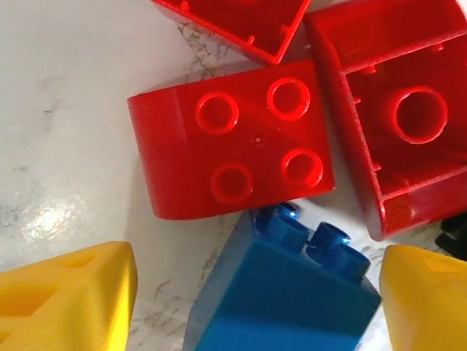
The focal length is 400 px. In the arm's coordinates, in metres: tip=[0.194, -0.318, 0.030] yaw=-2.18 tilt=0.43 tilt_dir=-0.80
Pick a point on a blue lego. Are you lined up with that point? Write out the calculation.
Blue lego: at (281, 315)
Where the gripper would land: (258, 264)
Error right in the image ≈ 0.005 m
Error up in the image ≈ -0.007 m
Image right, in the arm's axes = (cos(yaw), sin(yaw)) = (cos(-2.18), sin(-2.18)) = (-0.572, -0.820)
Image up, in the arm's axes = (-sin(yaw), cos(yaw)) = (0.820, -0.572)
Move = error right * image right + error up * image up = 0.005 * (-0.572, -0.820) + (-0.007) * (0.820, -0.572) = (-0.009, 0.000) m
Target = tip + move = (0.194, -0.318) + (-0.009, 0.000) = (0.185, -0.318) m
Distance to move = sqrt((-0.009)^2 + 0.000^2) = 0.009 m
Lined up (within 0.02 m)? 0.009 < 0.02, so yes
